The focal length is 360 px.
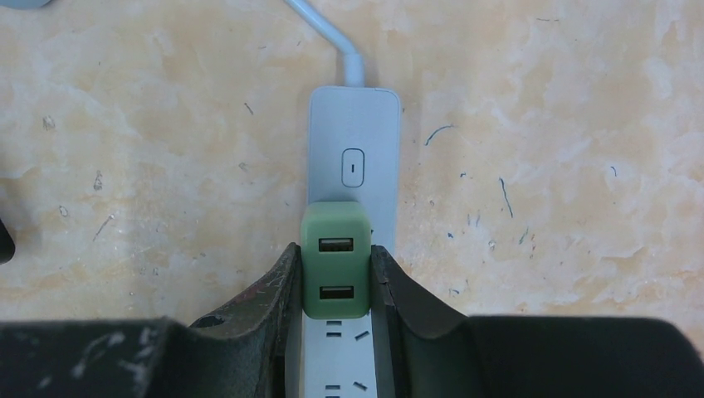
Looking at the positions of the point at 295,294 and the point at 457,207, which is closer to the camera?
the point at 295,294

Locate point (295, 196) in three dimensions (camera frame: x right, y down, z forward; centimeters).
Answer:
(-3.1, -0.3, 19.9)

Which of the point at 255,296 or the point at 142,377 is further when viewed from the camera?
the point at 255,296

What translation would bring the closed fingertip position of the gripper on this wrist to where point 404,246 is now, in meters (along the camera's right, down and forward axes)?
(0.034, 0.006, 0.058)

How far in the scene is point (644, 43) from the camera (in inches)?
7.87

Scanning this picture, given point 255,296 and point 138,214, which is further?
point 138,214

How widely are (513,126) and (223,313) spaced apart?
0.184m

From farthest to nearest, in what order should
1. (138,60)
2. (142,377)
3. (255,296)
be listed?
(138,60)
(255,296)
(142,377)

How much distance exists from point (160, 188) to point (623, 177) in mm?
264

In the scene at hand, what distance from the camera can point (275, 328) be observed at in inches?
2.78

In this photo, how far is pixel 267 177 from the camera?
0.197 meters

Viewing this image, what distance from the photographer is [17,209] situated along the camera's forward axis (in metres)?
0.192

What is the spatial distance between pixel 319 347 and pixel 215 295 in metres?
0.069

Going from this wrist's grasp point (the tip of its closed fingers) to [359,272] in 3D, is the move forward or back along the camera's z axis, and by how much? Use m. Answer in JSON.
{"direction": "back", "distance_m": 0.018}

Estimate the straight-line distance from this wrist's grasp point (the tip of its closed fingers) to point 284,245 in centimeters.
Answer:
6.4

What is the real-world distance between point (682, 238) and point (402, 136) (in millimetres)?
184

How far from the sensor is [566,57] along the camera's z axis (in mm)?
198

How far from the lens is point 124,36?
0.604 ft

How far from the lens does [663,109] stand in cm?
20.5

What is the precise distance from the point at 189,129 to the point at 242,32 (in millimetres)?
58

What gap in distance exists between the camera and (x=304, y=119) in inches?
7.66

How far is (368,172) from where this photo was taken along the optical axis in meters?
0.172

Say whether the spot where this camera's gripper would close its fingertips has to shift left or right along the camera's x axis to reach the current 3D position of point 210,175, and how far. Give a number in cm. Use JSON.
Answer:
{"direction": "left", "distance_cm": 7.3}

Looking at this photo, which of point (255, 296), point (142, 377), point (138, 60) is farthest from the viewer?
point (138, 60)

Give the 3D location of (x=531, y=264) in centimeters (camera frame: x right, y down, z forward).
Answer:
(10.7, 3.7, 21.2)

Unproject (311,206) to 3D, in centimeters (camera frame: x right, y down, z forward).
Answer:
(-1.6, 0.2, 14.2)

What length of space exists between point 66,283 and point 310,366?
14.5 centimetres
